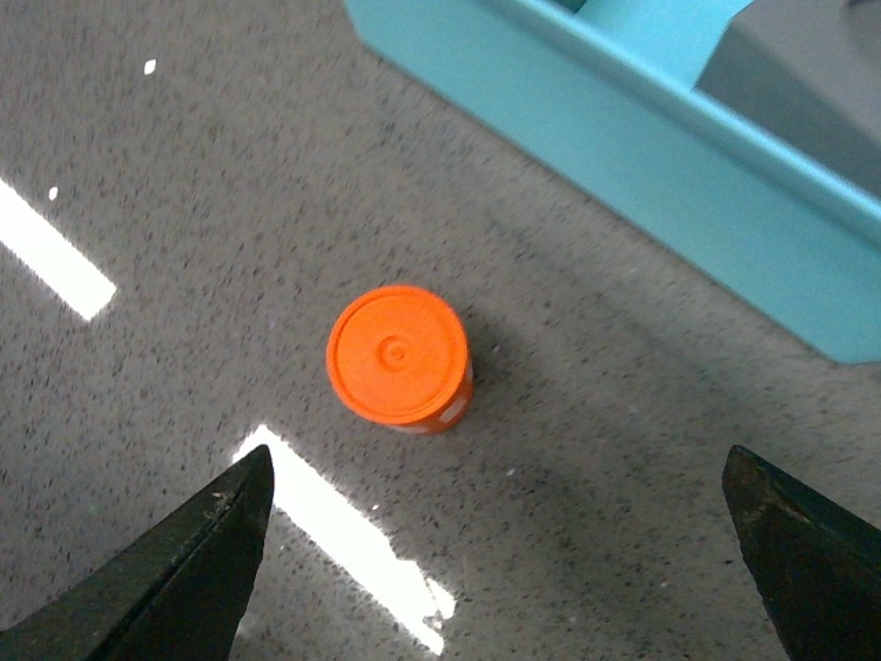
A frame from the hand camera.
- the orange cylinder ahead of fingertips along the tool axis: 7.3 cm
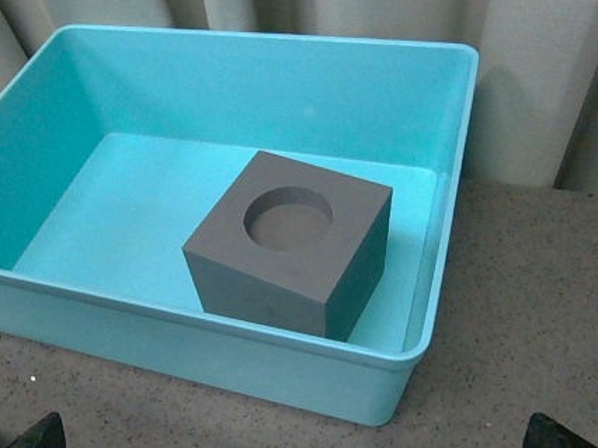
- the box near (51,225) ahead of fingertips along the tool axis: 35.8 cm
